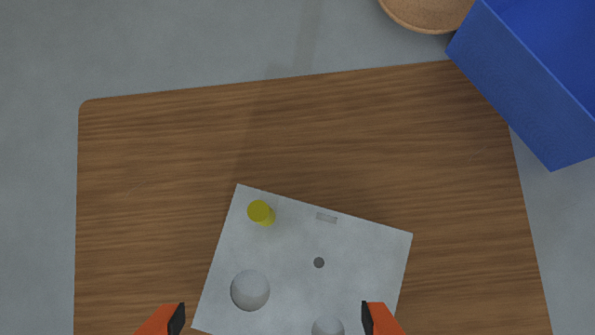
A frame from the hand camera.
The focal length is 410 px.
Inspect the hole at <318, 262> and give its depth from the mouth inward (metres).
0.009
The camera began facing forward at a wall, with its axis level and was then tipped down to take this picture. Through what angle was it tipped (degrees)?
77
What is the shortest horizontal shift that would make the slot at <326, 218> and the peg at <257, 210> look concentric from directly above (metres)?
0.054
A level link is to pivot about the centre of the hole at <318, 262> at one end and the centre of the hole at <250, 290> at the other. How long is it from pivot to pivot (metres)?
0.065
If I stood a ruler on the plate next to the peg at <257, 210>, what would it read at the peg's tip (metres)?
0.050
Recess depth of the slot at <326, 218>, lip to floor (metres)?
0.003
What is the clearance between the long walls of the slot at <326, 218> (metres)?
0.006
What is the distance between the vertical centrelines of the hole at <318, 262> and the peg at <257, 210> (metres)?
0.062
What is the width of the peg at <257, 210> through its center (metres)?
0.018
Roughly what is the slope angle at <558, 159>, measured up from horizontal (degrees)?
90
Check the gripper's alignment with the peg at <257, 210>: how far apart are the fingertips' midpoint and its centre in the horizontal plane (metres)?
0.062
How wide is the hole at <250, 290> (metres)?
0.036
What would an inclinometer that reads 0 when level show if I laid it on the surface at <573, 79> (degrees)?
0
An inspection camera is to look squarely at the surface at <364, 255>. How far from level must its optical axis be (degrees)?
90
